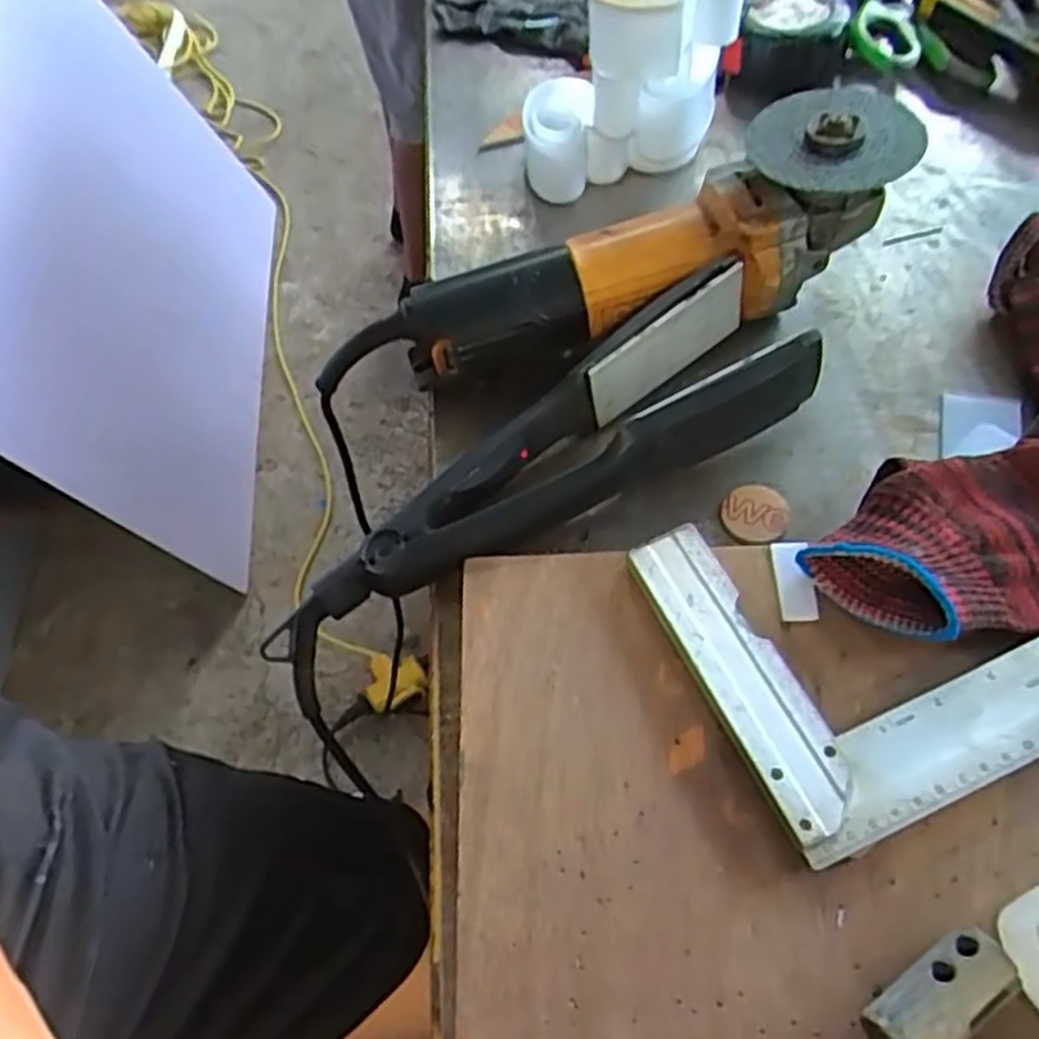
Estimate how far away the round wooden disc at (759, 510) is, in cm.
43.9
